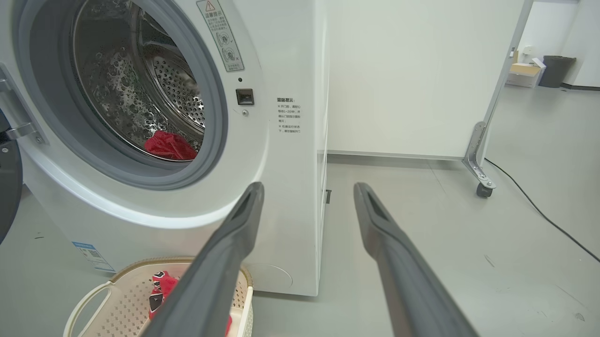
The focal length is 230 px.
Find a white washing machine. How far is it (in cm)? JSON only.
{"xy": [203, 70], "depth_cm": 27.1}
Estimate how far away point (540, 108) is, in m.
1.53
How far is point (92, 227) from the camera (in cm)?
44.8
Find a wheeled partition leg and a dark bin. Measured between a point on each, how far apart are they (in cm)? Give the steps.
Wheeled partition leg: pixel (486, 186), depth ~ 76.1 cm
Dark bin: pixel (555, 77), depth ~ 204.1 cm
Offset in the image plane ~ 201.5 cm
Depth offset = 204.1 - 76.1 = 128.0 cm
Distance = sqrt(offset in the image plane**2 + depth offset**2) = sqrt(201.5**2 + 128.0**2) = 238.7 cm
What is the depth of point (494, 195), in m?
0.79
